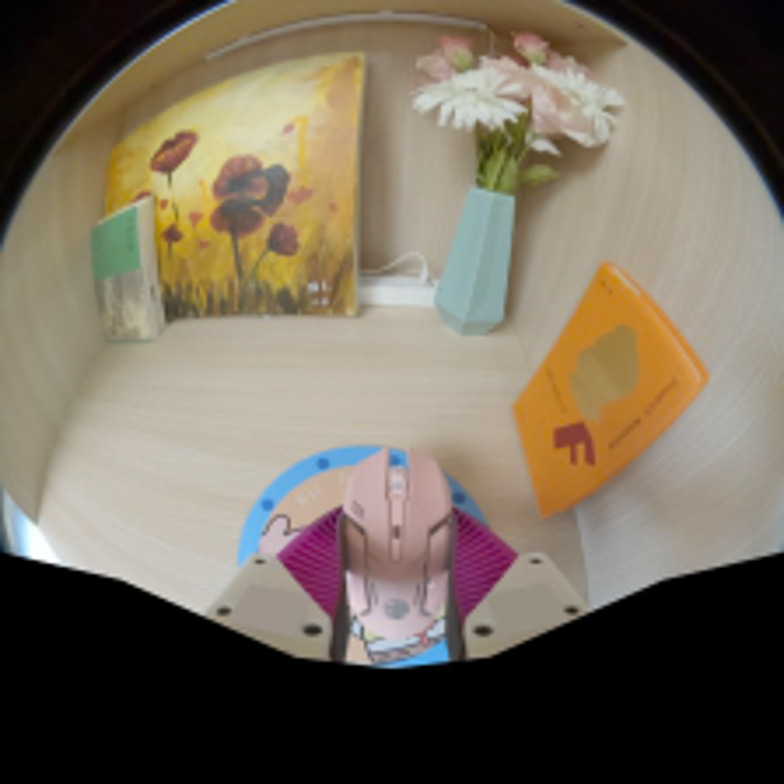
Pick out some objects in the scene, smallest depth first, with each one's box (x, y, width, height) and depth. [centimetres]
orange book: [514, 262, 193, 256], 16.6 cm
round blue mouse pad: [238, 444, 248, 224], 16.6 cm
light blue vase: [434, 186, 80, 150], 33.9 cm
white power strip: [357, 252, 81, 56], 43.2 cm

